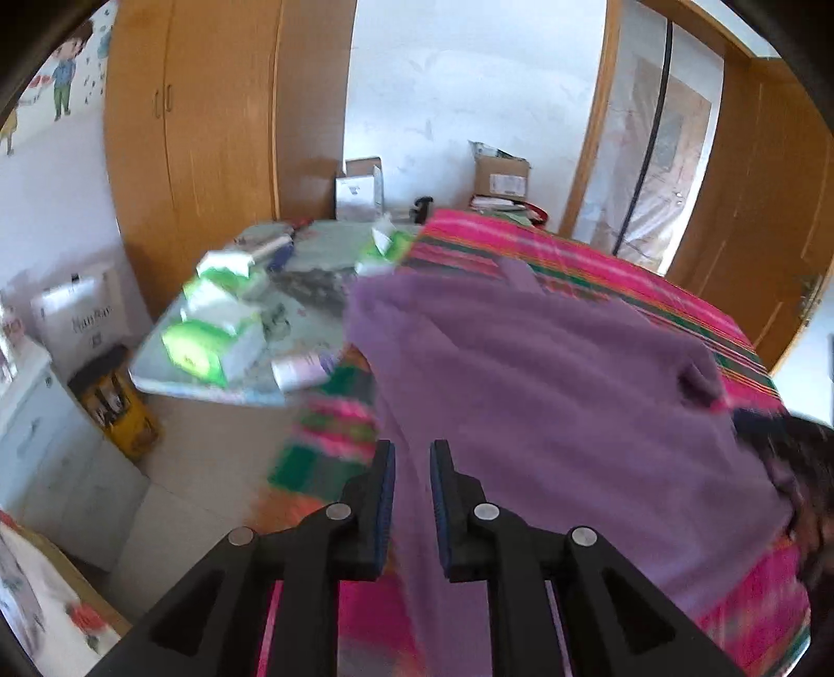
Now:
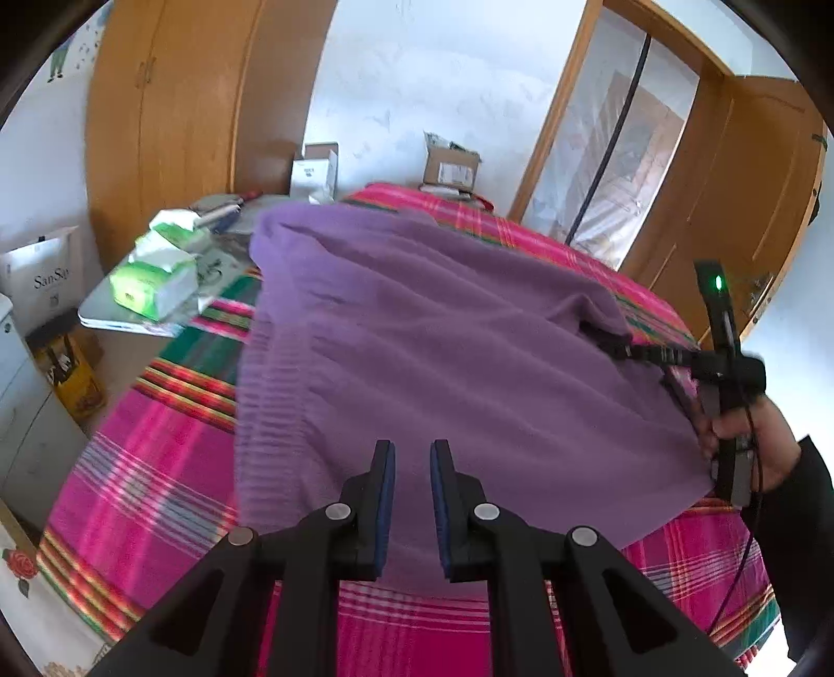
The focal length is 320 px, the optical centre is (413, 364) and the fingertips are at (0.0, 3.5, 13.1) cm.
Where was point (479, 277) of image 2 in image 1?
[601, 355]
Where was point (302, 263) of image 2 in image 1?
[427, 359]
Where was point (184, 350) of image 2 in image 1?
[301, 472]
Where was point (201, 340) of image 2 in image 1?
[321, 461]
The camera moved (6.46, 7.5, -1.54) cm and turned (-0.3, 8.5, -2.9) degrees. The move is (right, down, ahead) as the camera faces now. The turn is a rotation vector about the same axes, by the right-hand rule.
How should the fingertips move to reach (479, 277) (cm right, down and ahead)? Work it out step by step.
Match in image 1: (601, 355)
Lens distortion: noticeable, but triangulation still works here
With the camera's turn undone = (601, 355) rotated by (0.3, -8.5, 2.9) degrees = (542, 362)
Parallax in y = 362 - 277 = 85 px
Pixels from centre = 362 - 364 = -2 px
Depth = (focal length · move down - pixels from centre · move ahead) / parallax = (320 · 7.5 - (-2) · (-1.54)) / 85 = (2400 - 3.08) / 85 = 2396.92 / 85 = 28.2 cm
Right of the camera ≈ 6.0 cm
Down from the camera ≈ -8.1 cm
From the fingertips = (right, down, depth) - fingertips = (6.0, -8.1, 28.2) - (0.0, 3.5, 13.1) = (6.0, -11.6, 15.1) cm
Between the fingers? no
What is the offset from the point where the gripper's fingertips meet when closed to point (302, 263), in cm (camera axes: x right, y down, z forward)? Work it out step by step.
Match in image 1: (427, 359)
Lens distortion: too large to triangulate
Depth by eye ≈ 24.3 cm
Right of the camera ≈ -9.1 cm
Down from the camera ≈ -8.3 cm
From the fingertips = (right, down, depth) - fingertips = (-9.1, -8.3, 24.3) - (0.0, 3.5, 13.1) = (-9.1, -11.8, 11.2) cm
Between the fingers? no
